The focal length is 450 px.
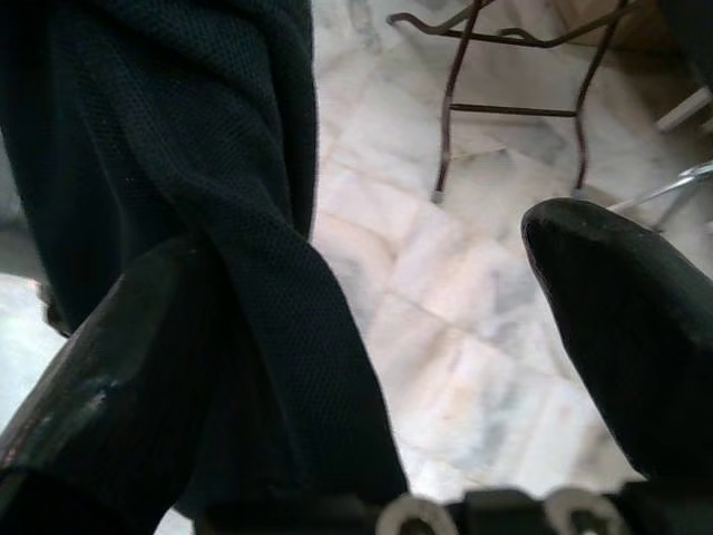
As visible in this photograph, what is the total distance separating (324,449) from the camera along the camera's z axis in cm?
7.2

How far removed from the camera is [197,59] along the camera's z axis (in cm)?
7.6

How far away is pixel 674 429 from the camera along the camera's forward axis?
2.42 inches

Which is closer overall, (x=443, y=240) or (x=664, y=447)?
(x=664, y=447)

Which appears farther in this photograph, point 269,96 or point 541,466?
point 541,466

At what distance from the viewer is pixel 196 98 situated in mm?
79

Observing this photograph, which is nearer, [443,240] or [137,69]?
[137,69]

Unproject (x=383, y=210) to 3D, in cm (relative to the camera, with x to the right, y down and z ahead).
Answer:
(6.0, -12.6, 105.7)

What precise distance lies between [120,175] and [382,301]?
900 mm

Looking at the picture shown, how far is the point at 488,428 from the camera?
36.99 inches

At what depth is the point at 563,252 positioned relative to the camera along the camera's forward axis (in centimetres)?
8.6

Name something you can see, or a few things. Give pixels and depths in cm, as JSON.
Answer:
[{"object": "cloth", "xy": [223, 168], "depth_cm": 8.2}]

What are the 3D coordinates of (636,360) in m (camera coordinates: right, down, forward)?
(0.041, 0.014, 0.067)

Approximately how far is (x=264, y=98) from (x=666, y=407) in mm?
81

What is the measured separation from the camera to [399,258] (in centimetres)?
102.3

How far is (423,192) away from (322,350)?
1.07m

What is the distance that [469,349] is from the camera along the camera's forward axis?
0.99 metres

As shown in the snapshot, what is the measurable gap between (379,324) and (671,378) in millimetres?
898
